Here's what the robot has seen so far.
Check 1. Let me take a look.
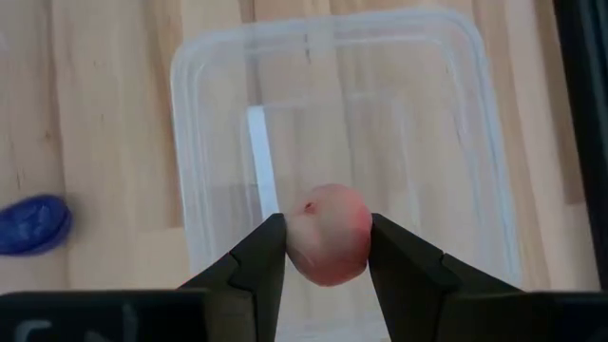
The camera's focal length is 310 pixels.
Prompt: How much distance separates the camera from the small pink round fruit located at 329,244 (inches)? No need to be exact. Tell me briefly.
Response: 4 in from the camera.

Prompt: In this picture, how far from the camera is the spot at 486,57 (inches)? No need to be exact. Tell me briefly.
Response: Somewhere near 10 in.

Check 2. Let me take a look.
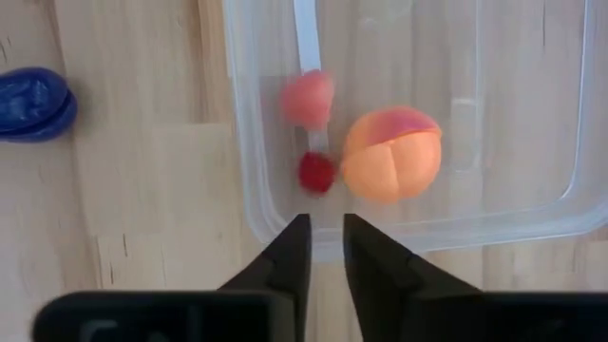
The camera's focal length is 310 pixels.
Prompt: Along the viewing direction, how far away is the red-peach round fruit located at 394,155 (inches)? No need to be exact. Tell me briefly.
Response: Approximately 6 in.

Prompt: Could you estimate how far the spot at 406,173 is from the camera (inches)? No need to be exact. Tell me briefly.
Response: I'd say 6 in.

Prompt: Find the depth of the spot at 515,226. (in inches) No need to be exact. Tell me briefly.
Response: I'd say 9 in.

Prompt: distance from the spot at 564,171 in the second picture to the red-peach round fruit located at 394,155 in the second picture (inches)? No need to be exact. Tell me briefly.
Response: Around 6 in.

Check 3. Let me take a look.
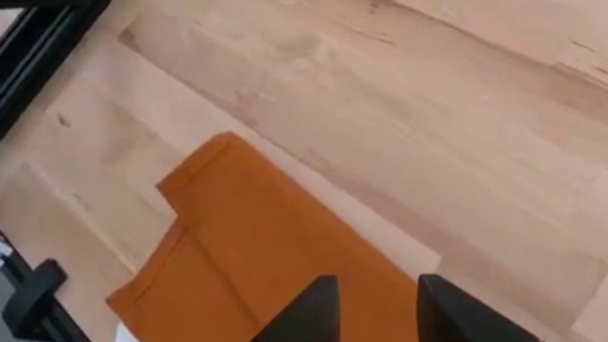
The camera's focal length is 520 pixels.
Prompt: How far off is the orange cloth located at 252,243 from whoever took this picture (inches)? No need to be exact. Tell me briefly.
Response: The orange cloth located at 252,243 sits about 14 in away.

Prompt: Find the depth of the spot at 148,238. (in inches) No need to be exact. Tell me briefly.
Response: I'd estimate 16 in.

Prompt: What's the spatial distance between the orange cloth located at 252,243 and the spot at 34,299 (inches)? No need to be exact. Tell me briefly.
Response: It's about 8 in.

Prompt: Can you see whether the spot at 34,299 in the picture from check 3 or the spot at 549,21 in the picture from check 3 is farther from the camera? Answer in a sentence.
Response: The spot at 34,299 in the picture from check 3 is further away.

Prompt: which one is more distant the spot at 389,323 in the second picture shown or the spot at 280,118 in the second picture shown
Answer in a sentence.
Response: My answer is the spot at 280,118 in the second picture shown.

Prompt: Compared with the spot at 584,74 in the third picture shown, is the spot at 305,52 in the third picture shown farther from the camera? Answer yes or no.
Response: Yes

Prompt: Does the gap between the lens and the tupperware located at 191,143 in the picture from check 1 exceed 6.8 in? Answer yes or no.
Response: Yes

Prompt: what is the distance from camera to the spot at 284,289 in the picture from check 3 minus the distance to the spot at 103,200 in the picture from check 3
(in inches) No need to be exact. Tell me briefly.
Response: -4 in.

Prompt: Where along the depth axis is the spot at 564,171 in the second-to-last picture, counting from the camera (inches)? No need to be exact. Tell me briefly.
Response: About 8 in.

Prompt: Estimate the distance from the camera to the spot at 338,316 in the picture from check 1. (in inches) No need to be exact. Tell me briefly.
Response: 9 in or so.

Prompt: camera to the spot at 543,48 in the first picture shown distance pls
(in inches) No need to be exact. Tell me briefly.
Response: About 10 in from the camera.

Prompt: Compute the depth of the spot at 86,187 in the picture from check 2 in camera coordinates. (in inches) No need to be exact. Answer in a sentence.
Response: The spot at 86,187 in the picture from check 2 sits about 7 in away.

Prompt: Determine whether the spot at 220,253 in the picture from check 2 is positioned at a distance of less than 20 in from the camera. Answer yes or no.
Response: Yes

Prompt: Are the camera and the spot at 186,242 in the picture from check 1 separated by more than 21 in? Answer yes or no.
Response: No

